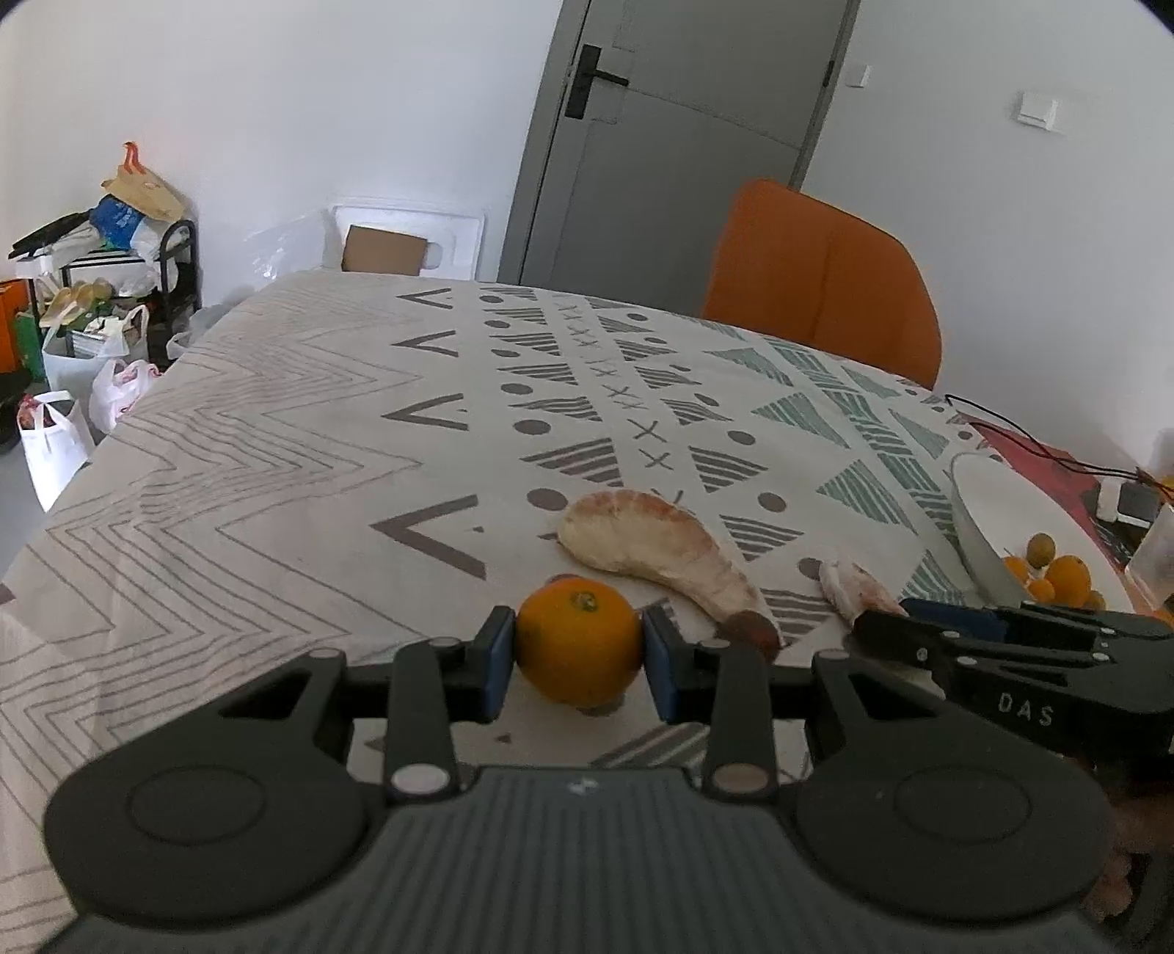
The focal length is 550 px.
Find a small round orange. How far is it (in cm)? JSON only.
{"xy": [580, 638], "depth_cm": 13.5}
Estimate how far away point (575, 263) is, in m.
1.591
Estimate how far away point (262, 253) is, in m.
1.222
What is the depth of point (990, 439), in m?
0.531
